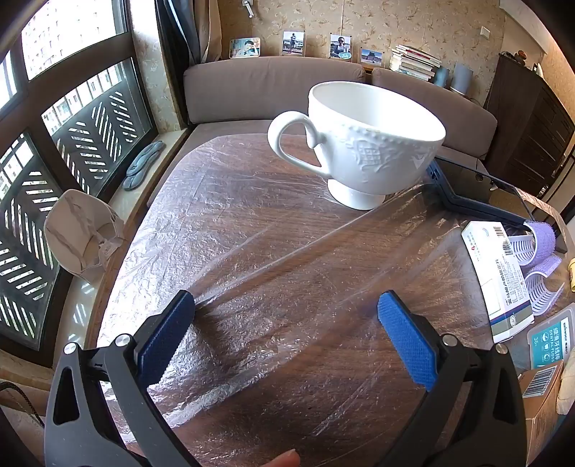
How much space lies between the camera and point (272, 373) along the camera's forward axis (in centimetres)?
9.4

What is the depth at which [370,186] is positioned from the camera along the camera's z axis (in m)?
0.12

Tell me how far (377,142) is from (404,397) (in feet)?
0.43

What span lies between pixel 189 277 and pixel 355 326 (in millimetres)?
99

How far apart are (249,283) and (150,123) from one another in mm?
1365

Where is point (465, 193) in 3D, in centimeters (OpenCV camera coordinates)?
(16.2, -3.7, 14.6)

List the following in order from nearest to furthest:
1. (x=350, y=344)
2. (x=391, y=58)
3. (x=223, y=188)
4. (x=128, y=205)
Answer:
(x=350, y=344)
(x=223, y=188)
(x=128, y=205)
(x=391, y=58)

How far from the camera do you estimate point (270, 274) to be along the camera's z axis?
125mm

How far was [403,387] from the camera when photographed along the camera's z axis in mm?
84

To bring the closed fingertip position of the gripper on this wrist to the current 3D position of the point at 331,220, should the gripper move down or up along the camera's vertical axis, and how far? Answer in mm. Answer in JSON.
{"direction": "up", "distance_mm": 44}

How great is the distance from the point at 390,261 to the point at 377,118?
10.3 cm

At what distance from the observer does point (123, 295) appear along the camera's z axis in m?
0.11

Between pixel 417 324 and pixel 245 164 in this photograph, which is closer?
pixel 417 324

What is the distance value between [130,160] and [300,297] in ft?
4.08

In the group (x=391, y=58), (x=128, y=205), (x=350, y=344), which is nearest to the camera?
(x=350, y=344)

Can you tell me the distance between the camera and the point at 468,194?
145 millimetres

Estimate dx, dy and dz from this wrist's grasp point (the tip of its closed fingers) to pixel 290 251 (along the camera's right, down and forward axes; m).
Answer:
(0.004, -0.025, 0.003)

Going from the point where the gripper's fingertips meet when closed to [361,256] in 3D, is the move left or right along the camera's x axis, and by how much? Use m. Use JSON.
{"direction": "right", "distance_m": 0.048}

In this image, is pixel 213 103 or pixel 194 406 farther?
pixel 213 103

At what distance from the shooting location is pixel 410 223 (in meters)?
0.14

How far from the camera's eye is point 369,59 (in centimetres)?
92.2

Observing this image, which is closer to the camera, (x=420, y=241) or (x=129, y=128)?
(x=420, y=241)

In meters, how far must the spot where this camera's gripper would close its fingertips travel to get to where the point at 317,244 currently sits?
0.04

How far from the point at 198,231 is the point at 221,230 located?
0.02 meters

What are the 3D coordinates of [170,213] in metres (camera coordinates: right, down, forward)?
(-0.087, -0.016, 0.153)

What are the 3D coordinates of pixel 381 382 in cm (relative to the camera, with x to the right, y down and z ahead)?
(5.0, 7.6, 8.8)

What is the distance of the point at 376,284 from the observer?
0.393ft
